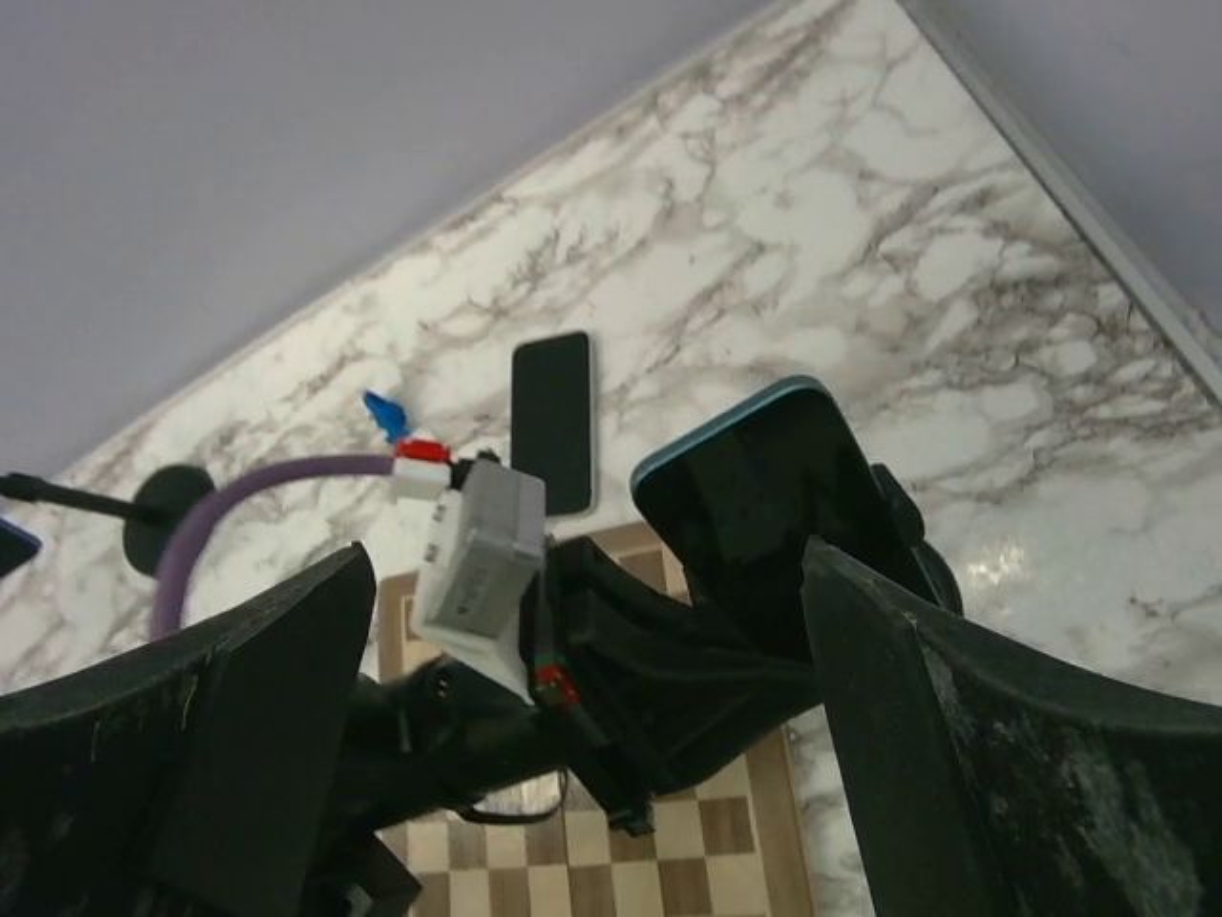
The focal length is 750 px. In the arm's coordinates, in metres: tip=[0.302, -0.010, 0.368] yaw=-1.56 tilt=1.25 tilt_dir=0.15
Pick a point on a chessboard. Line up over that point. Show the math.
Chessboard: pixel (722, 854)
Where the gripper would land: (839, 672)
Error right in the image ≈ -0.073 m
Error up in the image ≈ -0.099 m
Image right, in the arm's axes = (cos(yaw), sin(yaw)) = (cos(-1.56), sin(-1.56)) = (0.011, -1.000)
Image up, in the arm's axes = (-sin(yaw), cos(yaw)) = (1.000, 0.011)
Move = error right × image right + error up × image up = -0.073 × (0.011, -1.000) + (-0.099) × (1.000, 0.011) = (-0.100, 0.072) m
Goal = tip + move = (0.302, -0.010) + (-0.100, 0.072) = (0.202, 0.062) m
Distance to move = √((-0.100)² + 0.072²) = 0.123 m
Lined up before moving (within 0.02 m)? 0.123 ≥ 0.02, so no
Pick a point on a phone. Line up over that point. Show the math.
Phone: pixel (554, 371)
Where the gripper would land: (839, 672)
Error right in the image ≈ -0.187 m
Error up in the image ≈ 0.233 m
Image right, in the arm's axes = (cos(yaw), sin(yaw)) = (cos(-1.56), sin(-1.56)) = (0.011, -1.000)
Image up, in the arm's axes = (-sin(yaw), cos(yaw)) = (1.000, 0.011)
Move = error right × image right + error up × image up = -0.187 × (0.011, -1.000) + 0.233 × (1.000, 0.011) = (0.231, 0.190) m
Goal = tip + move = (0.302, -0.010) + (0.231, 0.190) = (0.533, 0.180) m
Distance to move = √(0.231² + 0.190²) = 0.299 m
Lined up before moving (within 0.02 m)? 0.299 ≥ 0.02, so no
